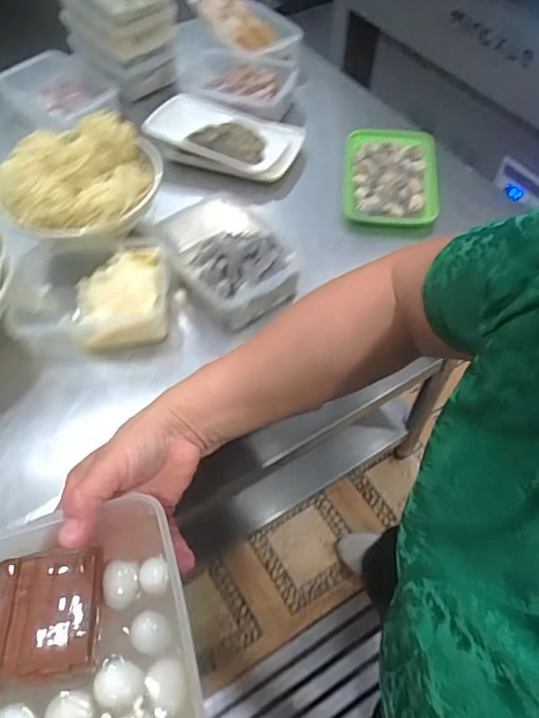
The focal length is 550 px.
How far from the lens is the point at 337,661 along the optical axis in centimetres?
115.3

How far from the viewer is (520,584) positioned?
0.793 ft

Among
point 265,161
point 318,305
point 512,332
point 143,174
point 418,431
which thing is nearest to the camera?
point 512,332

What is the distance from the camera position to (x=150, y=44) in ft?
2.976

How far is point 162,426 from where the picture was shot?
1.258ft

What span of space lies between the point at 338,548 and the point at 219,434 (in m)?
0.925

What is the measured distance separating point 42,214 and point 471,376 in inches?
21.59

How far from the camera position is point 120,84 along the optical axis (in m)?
0.925

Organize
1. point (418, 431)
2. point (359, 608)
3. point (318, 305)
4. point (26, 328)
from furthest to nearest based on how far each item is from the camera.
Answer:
point (418, 431) → point (359, 608) → point (26, 328) → point (318, 305)

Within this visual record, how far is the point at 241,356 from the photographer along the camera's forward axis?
0.400 metres

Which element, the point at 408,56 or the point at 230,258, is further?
the point at 408,56

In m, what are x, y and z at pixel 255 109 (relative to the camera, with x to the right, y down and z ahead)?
(-0.022, -0.402, 0.882)

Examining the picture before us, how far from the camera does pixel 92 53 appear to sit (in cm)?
93.3

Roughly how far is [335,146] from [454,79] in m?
0.846

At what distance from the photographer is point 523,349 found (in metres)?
0.257

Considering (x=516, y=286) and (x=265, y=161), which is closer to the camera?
(x=516, y=286)

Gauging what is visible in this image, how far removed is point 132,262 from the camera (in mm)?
663

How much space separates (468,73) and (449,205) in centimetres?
35.4

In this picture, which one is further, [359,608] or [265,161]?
[359,608]

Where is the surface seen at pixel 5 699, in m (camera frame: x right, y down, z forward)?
(-0.152, 0.197, 0.316)

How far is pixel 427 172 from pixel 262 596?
933 mm

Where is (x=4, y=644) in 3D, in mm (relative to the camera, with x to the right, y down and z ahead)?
(-159, 171, 329)

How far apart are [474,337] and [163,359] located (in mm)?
431
